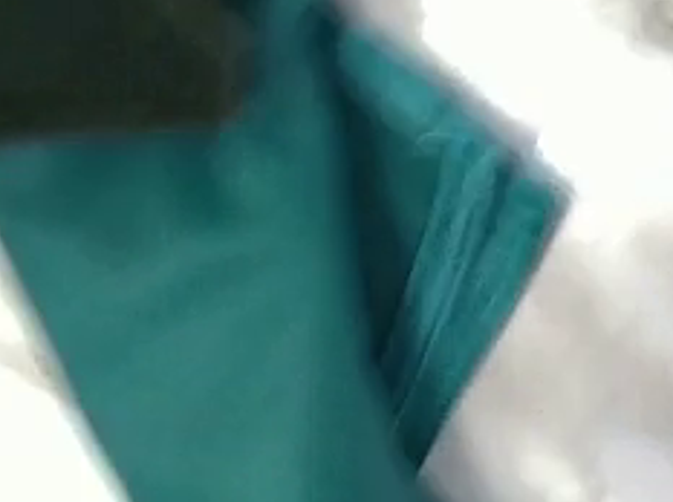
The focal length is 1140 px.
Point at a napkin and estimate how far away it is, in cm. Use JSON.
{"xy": [296, 411], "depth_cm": 17.3}
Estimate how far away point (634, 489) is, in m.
0.191
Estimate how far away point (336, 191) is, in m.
0.172
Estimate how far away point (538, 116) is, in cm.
17.1
